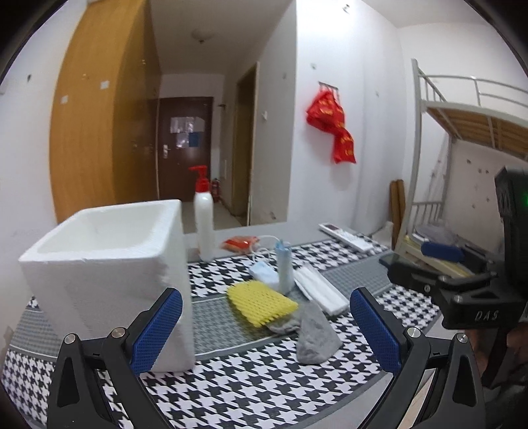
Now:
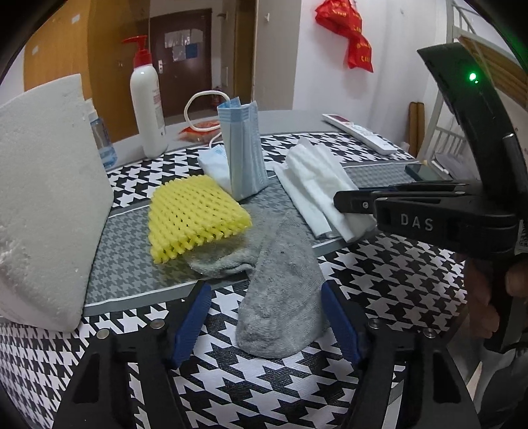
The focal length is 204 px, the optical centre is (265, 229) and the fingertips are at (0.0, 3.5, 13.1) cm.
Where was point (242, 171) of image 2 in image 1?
[285, 282]
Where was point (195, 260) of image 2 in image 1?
[272, 326]
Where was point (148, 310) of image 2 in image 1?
[246, 353]
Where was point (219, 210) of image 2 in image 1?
[281, 301]
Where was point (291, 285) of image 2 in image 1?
[318, 332]
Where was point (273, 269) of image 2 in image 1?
[308, 327]
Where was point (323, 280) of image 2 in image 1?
[333, 329]
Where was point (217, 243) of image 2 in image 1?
[280, 317]
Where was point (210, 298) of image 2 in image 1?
[280, 343]
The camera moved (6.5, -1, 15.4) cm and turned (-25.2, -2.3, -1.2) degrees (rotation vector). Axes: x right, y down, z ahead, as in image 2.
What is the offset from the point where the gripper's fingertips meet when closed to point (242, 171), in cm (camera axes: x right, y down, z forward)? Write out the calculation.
Same point in image 1: (285, 282)
Lens distortion: small
With the camera's turn undone = (285, 282) rotated by (25.2, 2.3, 1.2) degrees = (293, 191)
Parallax in x = 293 − 242 = 51 px
Pixels from centre = 293 − 265 = 28 px
Depth = (focal length × move right − pixels from centre × move ahead) ÷ parallax = (204 × 6.5 − 28 × 15.4) ÷ 51 = (1326 − 431.2) ÷ 51 = 894.8 ÷ 51 = 17.5 cm
Right of the camera ≈ -2.1 cm
Down from the camera ≈ -5.2 cm
From the fingertips = (right, down, depth) − fingertips = (-2.1, -5.2, 17.5) − (0.0, 3.5, 13.1) = (-2.1, -8.7, 4.4) cm
Between the fingers? no
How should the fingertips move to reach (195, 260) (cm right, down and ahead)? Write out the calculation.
Same point in image 1: (272, 326)
Lens distortion: small
With the camera's turn undone = (272, 326) rotated by (25.2, 2.3, 1.2) degrees = (278, 230)
Parallax in x = 278 − 195 = 83 px
Pixels from centre = 278 − 265 = 13 px
Depth = (focal length × move right − pixels from centre × move ahead) ÷ parallax = (204 × 6.5 − 13 × 15.4) ÷ 83 = (1326 − 200.2) ÷ 83 = 1125.8 ÷ 83 = 13.6 cm
Right of the camera ≈ -4.9 cm
Down from the camera ≈ 2.2 cm
From the fingertips = (right, down, depth) − fingertips = (-4.9, 2.2, 13.6) − (0.0, 3.5, 13.1) = (-4.9, -1.3, 0.5) cm
Between the fingers? maybe
